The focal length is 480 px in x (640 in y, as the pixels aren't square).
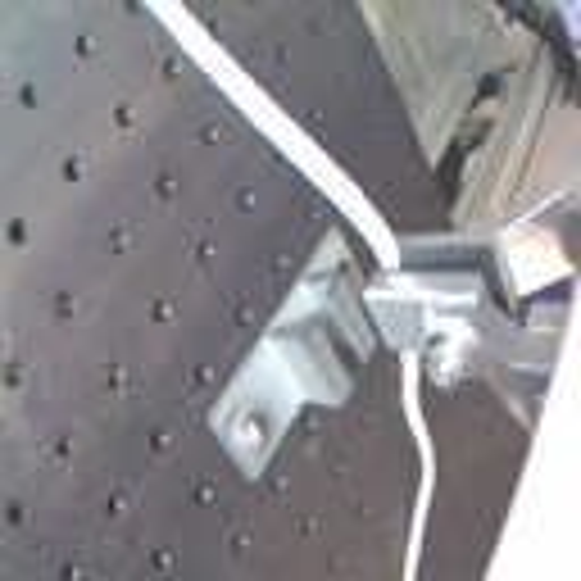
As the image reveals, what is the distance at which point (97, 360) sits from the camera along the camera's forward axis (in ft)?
0.50

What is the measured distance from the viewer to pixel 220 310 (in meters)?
0.18

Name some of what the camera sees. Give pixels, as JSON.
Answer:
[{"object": "cable", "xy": [274, 138]}]

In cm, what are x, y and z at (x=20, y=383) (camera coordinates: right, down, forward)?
(-8.7, 2.3, 13.8)

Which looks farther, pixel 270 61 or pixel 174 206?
pixel 270 61

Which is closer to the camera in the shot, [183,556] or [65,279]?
[65,279]

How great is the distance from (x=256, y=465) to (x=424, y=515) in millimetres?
110

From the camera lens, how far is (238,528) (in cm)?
18.4

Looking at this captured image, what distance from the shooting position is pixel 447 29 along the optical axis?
0.51 metres

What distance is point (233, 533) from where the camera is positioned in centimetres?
18.3

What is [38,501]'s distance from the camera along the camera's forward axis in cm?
13.9

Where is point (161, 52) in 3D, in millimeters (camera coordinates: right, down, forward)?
(-48, -68, 170)

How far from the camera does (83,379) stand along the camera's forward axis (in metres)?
0.15

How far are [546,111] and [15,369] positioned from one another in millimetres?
452

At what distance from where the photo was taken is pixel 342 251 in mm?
218

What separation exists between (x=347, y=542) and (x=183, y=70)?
0.18 m

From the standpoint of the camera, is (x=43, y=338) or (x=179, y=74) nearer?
(x=43, y=338)

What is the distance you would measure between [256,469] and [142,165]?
0.10 meters
